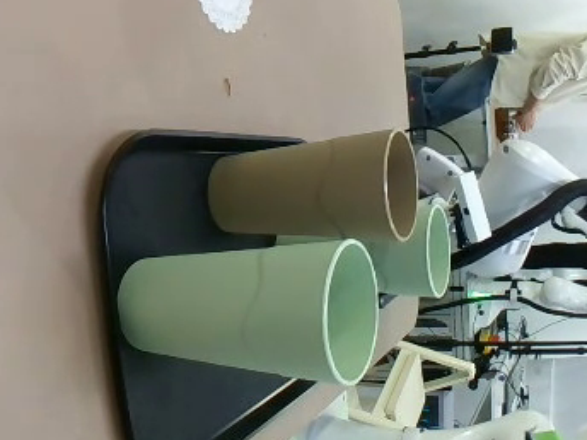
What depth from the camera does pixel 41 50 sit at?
0.34m

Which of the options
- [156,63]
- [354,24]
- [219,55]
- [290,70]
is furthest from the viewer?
[354,24]

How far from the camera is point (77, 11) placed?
361 mm

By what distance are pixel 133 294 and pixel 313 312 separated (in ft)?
0.43

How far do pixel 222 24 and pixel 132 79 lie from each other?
0.14 meters

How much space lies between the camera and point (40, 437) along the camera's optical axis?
1.069 ft

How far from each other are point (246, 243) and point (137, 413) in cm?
18.5

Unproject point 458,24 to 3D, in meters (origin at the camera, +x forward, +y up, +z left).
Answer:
(3.046, 1.028, -0.843)

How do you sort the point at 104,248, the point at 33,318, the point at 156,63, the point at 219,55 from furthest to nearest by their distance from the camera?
the point at 219,55 > the point at 156,63 > the point at 104,248 > the point at 33,318

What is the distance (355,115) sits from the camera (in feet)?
2.89

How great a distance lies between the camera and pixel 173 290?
0.36 m

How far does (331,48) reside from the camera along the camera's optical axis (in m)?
0.80

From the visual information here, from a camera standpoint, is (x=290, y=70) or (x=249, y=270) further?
(x=290, y=70)

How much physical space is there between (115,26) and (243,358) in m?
0.23

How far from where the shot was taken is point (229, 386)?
0.54 m

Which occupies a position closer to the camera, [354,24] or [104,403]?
[104,403]

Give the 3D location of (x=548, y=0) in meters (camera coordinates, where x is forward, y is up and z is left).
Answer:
(2.810, 1.123, -1.266)

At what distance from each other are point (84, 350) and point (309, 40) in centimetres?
49.2

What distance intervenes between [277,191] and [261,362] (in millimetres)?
149

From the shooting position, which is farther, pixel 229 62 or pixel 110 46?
pixel 229 62

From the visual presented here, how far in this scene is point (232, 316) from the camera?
338mm

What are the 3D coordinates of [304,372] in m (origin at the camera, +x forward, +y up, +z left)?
(0.331, -0.083, -0.005)

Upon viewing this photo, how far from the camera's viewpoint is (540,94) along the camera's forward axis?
7.445 ft
